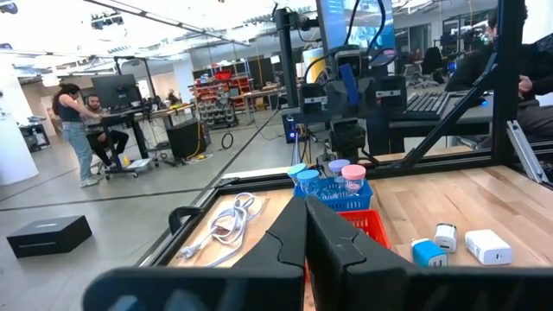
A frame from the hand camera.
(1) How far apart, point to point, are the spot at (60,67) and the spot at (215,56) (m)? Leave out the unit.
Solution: 2.7
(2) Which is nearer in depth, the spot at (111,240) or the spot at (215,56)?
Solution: spot at (111,240)
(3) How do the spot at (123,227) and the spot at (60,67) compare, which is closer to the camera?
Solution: spot at (123,227)
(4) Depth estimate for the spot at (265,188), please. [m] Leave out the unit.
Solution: 0.8
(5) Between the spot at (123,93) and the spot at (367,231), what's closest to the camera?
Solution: spot at (367,231)
